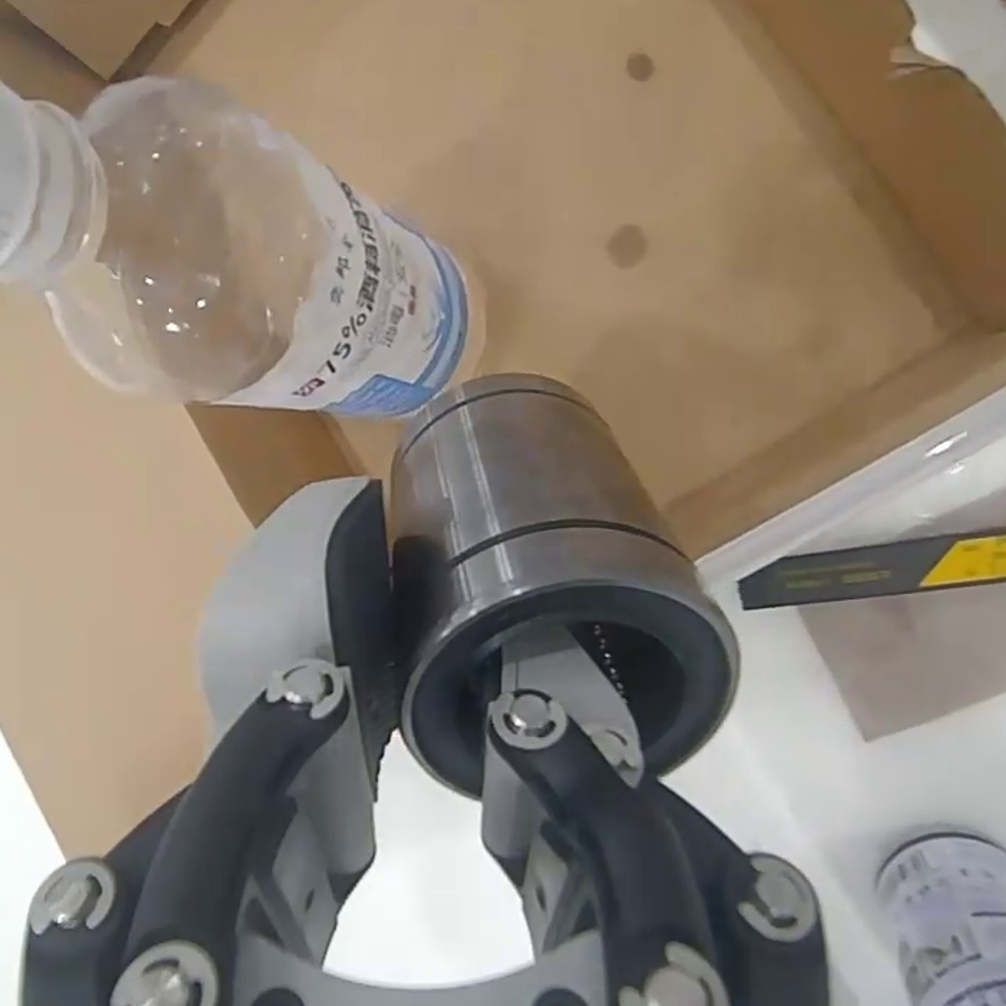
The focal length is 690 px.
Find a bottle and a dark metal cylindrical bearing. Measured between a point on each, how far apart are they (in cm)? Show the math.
Bottle: pixel (193, 254), depth ≈ 13.4 cm
Dark metal cylindrical bearing: pixel (524, 515), depth ≈ 11.5 cm
Gap in the image plane ≈ 8.1 cm
Depth gap = 13.4 − 11.5 = 1.9 cm
Straight-line distance = √(gap in the image plane² + depth gap²) = √(8.1² + 1.9²) = 8.3 cm
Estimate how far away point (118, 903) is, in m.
0.07
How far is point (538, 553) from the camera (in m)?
0.11
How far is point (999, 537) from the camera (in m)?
0.20
